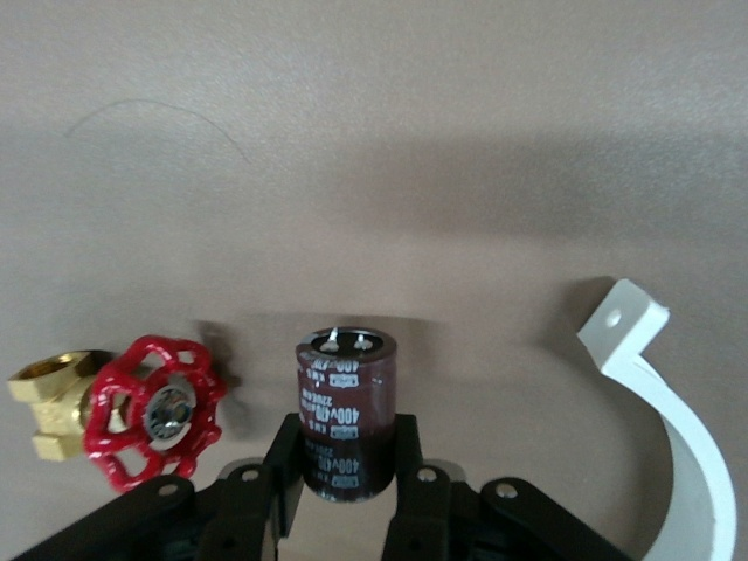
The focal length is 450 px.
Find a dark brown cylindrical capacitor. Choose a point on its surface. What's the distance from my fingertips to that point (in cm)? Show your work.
Where the fingertips would meet: pixel (349, 456), depth ≈ 16.4 cm
Dark brown cylindrical capacitor: pixel (346, 362), depth ≈ 12.3 cm
Ahead = object depth - fingertip depth = 12.3 - 16.4 = -4.1 cm
Right of the fingertips ≈ 0.2 cm
Down from the fingertips ≈ -4.1 cm
Straight-line distance = √(ahead² + right² + down²) = √((-4.1)² + 0.2² + (-4.1)²) = 5.8 cm
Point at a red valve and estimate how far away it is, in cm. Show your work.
Position in the image: (170, 403)
Edges: (92, 407), (215, 424)
Apparent size = √((215 - 92)² + (424 - 407)²) = 124 px
Actual size ≈ 4.2 cm
Depth = focal length × actual size / apparent size = 450 × 4.2 / 124 = 15.2 cm
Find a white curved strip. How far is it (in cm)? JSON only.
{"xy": [699, 528], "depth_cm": 15.5}
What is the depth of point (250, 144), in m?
0.15
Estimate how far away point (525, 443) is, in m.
0.17
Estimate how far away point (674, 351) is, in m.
0.16
